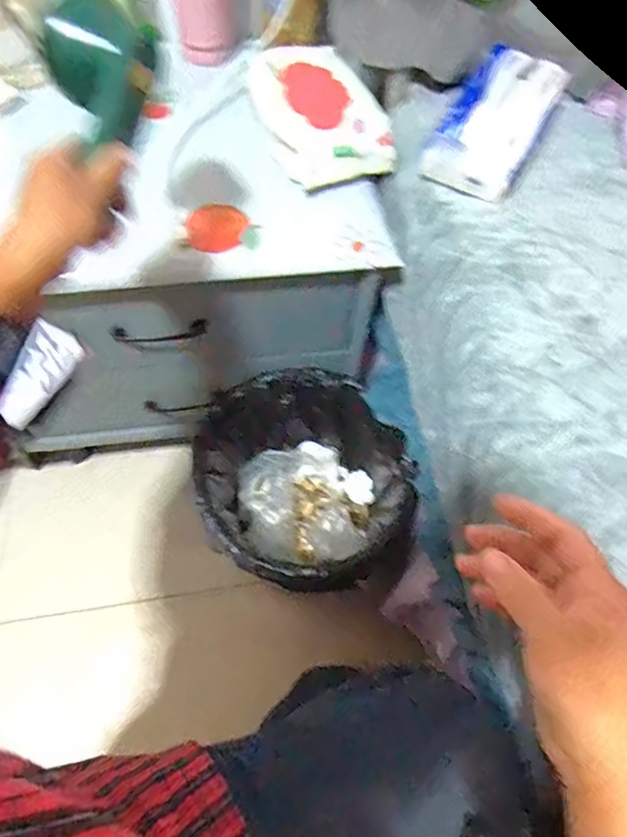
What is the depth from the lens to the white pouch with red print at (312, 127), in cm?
62.4
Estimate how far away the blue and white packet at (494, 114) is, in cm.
55.5
